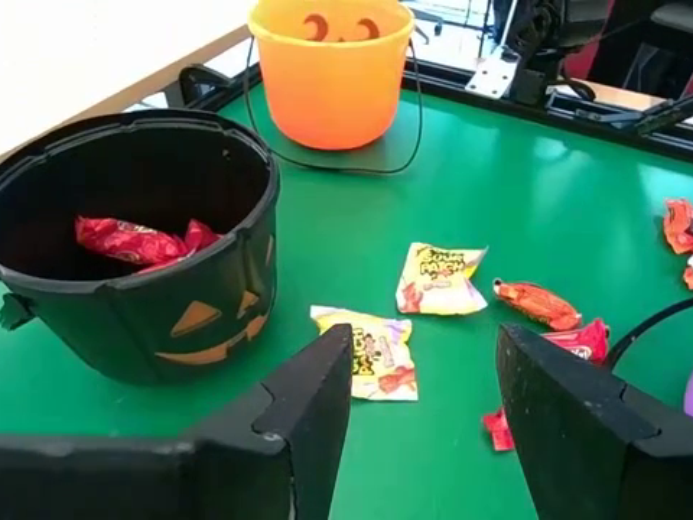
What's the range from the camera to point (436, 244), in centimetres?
44.4 cm
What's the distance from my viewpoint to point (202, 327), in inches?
11.0 in
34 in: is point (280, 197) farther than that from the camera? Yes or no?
No
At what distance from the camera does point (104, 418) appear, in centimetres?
32.1 cm
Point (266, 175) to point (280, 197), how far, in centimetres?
18.4 cm
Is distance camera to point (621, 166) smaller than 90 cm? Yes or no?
Yes
